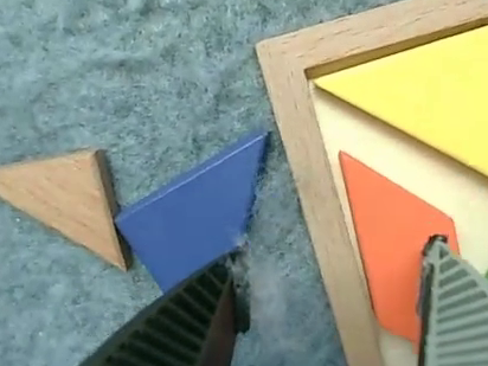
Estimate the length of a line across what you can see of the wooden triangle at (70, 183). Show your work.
Physical size ≈ 2.3 cm
Opposite edges: (46, 225), (91, 149)
Size in the image = √((91 − 46)² + (225 − 149)²) = 88 px
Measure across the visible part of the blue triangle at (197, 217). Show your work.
Physical size ≈ 3.7 cm
Opposite edges: (135, 254), (257, 183)
Size in the image = √((257 − 135)² + (254 − 183)²) = 141 px
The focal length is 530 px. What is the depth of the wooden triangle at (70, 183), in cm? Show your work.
Distance from the camera = focal length × physical size / size in the image = 530 × 2.3 / 88 = 13.9 cm
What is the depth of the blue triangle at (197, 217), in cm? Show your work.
Distance from the camera = focal length × physical size / size in the image = 530 × 3.7 / 141 = 13.9 cm
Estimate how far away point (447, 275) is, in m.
0.114
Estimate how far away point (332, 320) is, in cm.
15.3
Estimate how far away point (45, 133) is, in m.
0.143
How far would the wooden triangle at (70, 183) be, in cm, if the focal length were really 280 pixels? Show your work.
Distance from the camera = focal length × physical size / size in the image = 280 × 2.3 / 88 = 7.3 cm
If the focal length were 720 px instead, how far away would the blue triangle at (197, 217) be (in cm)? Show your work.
Distance from the camera = focal length × physical size / size in the image = 720 × 3.7 / 141 = 18.9 cm
